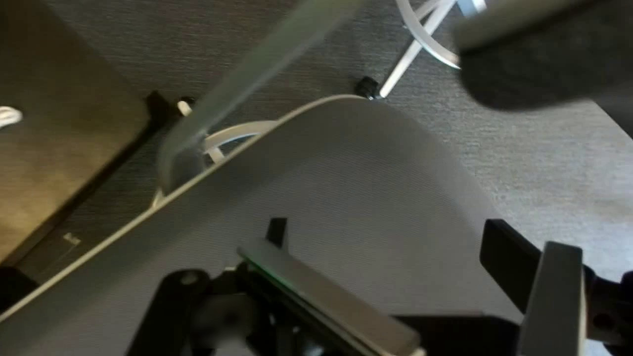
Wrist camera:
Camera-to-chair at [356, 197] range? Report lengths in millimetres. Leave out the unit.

295

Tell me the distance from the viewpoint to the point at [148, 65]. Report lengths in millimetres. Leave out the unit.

973

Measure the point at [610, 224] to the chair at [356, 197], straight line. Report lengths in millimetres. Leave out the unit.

1629

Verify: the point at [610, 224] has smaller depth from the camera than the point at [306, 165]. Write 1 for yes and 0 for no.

0

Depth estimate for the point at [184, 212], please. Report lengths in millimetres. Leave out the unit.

262

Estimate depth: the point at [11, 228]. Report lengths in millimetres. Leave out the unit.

237

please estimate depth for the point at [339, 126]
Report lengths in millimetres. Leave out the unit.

295

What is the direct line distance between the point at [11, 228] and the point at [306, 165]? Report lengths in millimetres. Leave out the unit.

200

